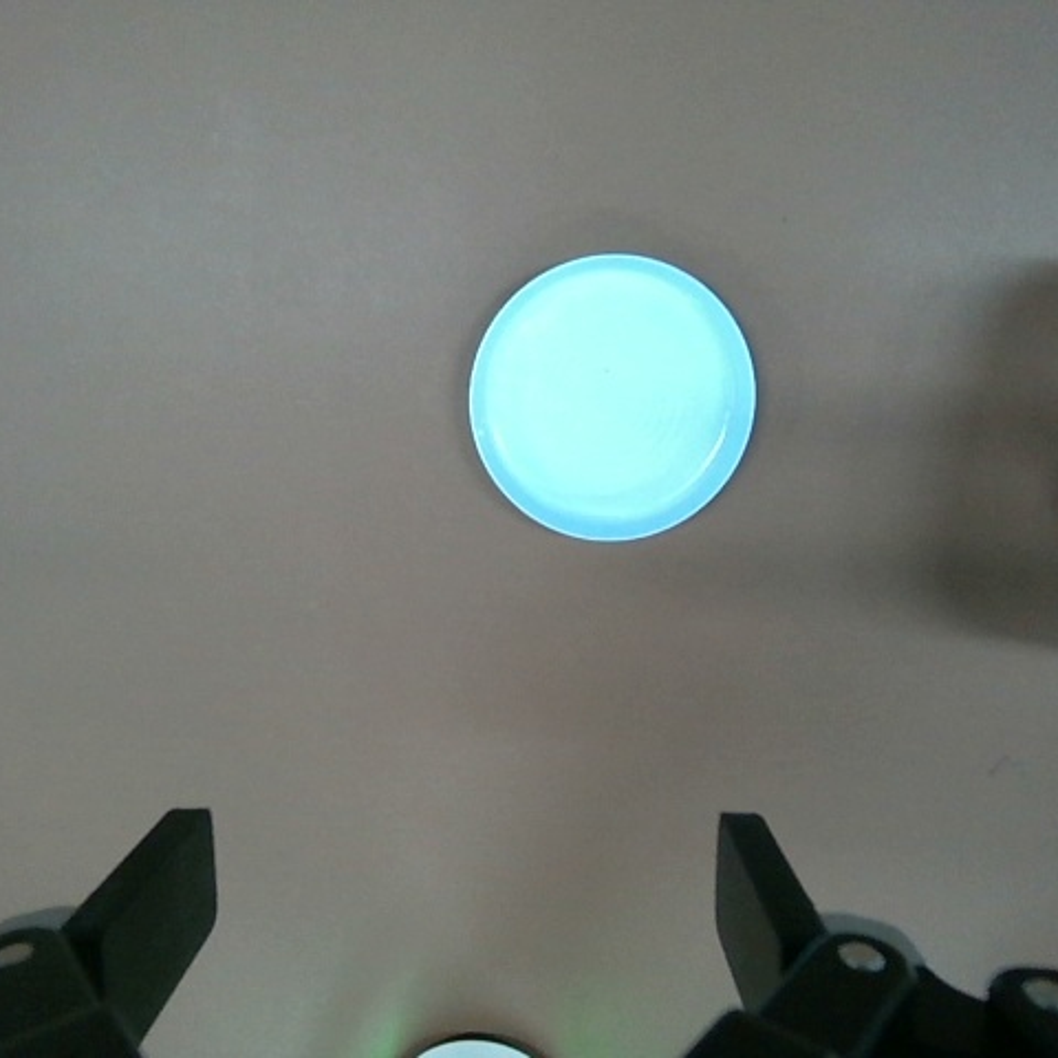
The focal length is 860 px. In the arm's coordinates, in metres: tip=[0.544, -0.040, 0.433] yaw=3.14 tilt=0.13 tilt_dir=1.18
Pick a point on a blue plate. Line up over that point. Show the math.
Blue plate: at (611, 397)
Spot straight below the gripper: (533, 500)
Error right in the picture ≈ 0.053 m
Error up in the picture ≈ 0.067 m
Picture right, in the arm's axes = (cos(yaw), sin(yaw)) = (cos(3.14), sin(3.14)) = (-1.000, 0.002)
Picture up, in the arm's axes = (-sin(yaw), cos(yaw)) = (-0.002, -1.000)
Move = error right × picture right + error up × picture up = 0.053 × (-1.000, 0.002) + 0.067 × (-0.002, -1.000) = (-0.053, -0.067) m
New position = tip + move = (0.544, -0.040) + (-0.053, -0.067) = (0.491, -0.107) m
Distance to move = √((-0.053)² + (-0.067)²) = 0.085 m
Lined up before moving (within 0.02 m)? 0.085 ≥ 0.02, so no
